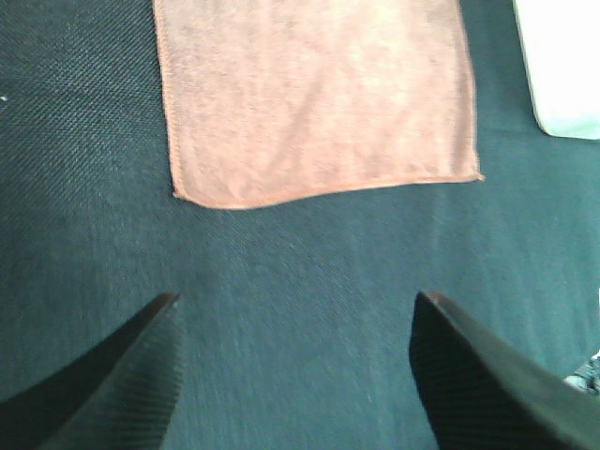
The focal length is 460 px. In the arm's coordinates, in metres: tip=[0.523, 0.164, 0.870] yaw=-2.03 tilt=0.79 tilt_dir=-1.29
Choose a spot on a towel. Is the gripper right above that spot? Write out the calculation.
Towel: at (314, 93)
Going straight down, the gripper lands at: (120, 295)
Gap right in the picture ≈ 0.135 m
Gap up in the picture ≈ 0.144 m
Picture right, in the arm's axes = (cos(yaw), sin(yaw)) = (cos(-2.03), sin(-2.03)) = (-0.443, -0.896)
Picture up, in the arm's axes = (-sin(yaw), cos(yaw)) = (0.896, -0.443)
Move = gap right · picture right + gap up · picture up = 0.135 · (-0.443, -0.896) + 0.144 · (0.896, -0.443) = (0.069, -0.185) m
New position = tip + move = (0.523, 0.164) + (0.069, -0.185) = (0.592, -0.021) m
Distance to move = √(0.069² + (-0.185)²) = 0.197 m
Lined up (within 0.02 m)? 0.197 ≥ 0.02, so no
